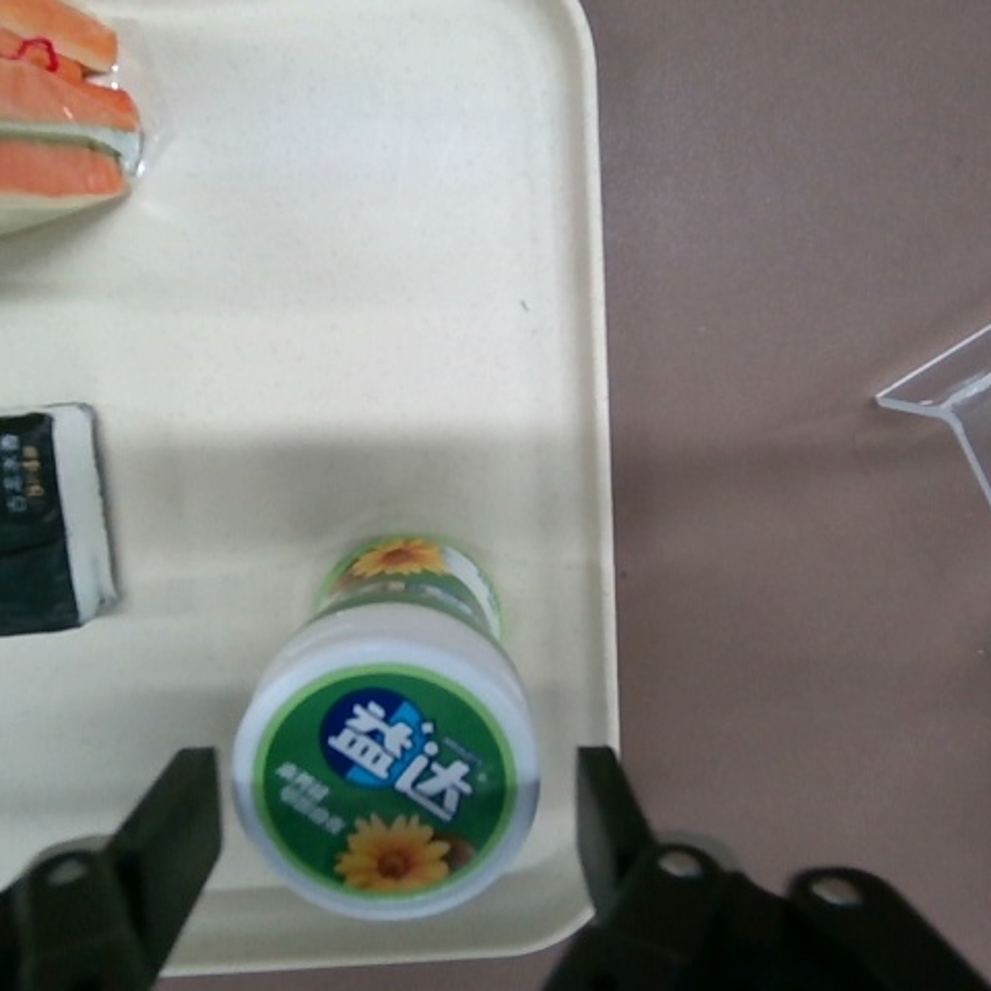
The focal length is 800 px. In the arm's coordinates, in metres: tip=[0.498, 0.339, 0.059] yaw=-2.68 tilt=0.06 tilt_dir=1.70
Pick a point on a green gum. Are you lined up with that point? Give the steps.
Green gum: pixel (387, 769)
Where the gripper would land: (403, 769)
Error right in the image ≈ 0.000 m
Error up in the image ≈ 0.010 m
Image right, in the arm's axes = (cos(yaw), sin(yaw)) = (cos(-2.68), sin(-2.68)) = (-0.895, -0.445)
Image up, in the arm's axes = (-sin(yaw), cos(yaw)) = (0.445, -0.895)
Move = error right × image right + error up × image up = 0.000 × (-0.895, -0.445) + 0.010 × (0.445, -0.895) = (0.004, -0.009) m
New position = tip + move = (0.498, 0.339) + (0.004, -0.009) = (0.502, 0.330) m
Distance to move = √(0.004² + (-0.009)²) = 0.010 m
Lined up (within 0.02 m)? 0.010 < 0.02, so yes
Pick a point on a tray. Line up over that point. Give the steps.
Tray: pixel (403, 310)
Where the gripper would land: (403, 769)
Error right in the image ≈ -0.002 m
Error up in the image ≈ 0.090 m
Image right, in the arm's axes = (cos(yaw), sin(yaw)) = (cos(-2.68), sin(-2.68)) = (-0.895, -0.445)
Image up, in the arm's axes = (-sin(yaw), cos(yaw)) = (0.445, -0.895)
Move = error right × image right + error up × image up = -0.002 × (-0.895, -0.445) + 0.090 × (0.445, -0.895) = (0.042, -0.080) m
New position = tip + move = (0.498, 0.339) + (0.042, -0.080) = (0.540, 0.259) m
Distance to move = √(0.042² + (-0.080)²) = 0.090 m
Lined up to begin with (within 0.02 m)? 0.090 ≥ 0.02, so no
